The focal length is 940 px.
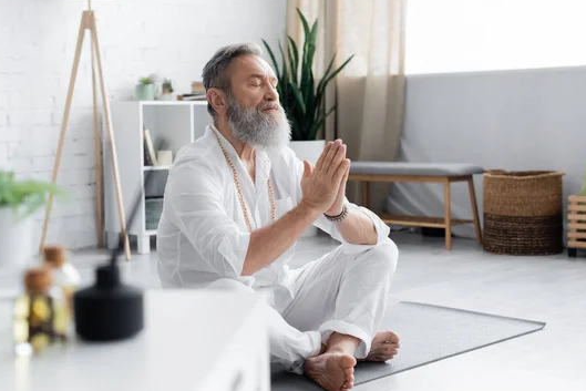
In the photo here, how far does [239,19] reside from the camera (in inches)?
226

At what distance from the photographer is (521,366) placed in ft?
8.61

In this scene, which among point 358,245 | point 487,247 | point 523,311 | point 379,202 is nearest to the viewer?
point 358,245

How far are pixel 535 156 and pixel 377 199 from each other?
1.06 metres

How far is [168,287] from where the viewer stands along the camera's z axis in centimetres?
248

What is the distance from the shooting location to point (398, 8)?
5.50m

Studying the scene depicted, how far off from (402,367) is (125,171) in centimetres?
284

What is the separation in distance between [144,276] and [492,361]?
1946 millimetres

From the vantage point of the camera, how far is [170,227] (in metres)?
2.43

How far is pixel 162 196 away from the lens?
17.1 feet

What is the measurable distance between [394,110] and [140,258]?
5.97 ft

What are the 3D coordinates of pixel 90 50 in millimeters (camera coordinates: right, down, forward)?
(-1085, -776, 5041)

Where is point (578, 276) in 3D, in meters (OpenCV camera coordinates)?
(1.22, 0.35, 4.05)

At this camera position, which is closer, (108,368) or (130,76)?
(108,368)

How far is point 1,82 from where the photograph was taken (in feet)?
15.4

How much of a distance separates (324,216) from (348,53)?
3.31 meters

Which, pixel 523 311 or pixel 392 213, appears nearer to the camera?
pixel 523 311

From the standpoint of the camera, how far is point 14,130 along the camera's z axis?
15.6ft

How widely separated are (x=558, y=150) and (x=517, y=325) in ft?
6.76

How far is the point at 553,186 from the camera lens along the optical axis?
4698mm

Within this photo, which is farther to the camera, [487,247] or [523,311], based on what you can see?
[487,247]

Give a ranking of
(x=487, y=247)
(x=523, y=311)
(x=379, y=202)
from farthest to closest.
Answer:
(x=379, y=202) → (x=487, y=247) → (x=523, y=311)

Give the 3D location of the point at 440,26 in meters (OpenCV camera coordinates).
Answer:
(0.84, -0.97, 5.42)
